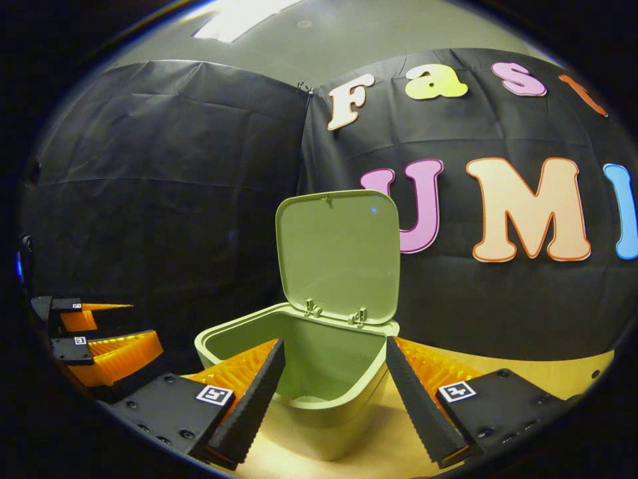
the spot at pixel (304, 112) depth (from camera) = 38 in
the spot at pixel (335, 263) depth (from camera) = 12 in
the spot at pixel (463, 227) depth (from camera) = 18 in
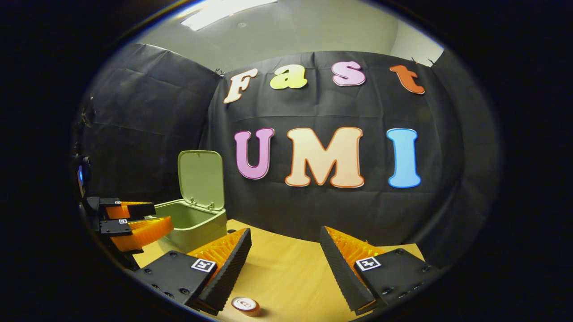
the spot at pixel (382, 191) depth (from camera) = 20 in
the spot at pixel (396, 150) depth (from camera) = 19 in
the spot at pixel (360, 225) depth (from camera) = 21 in
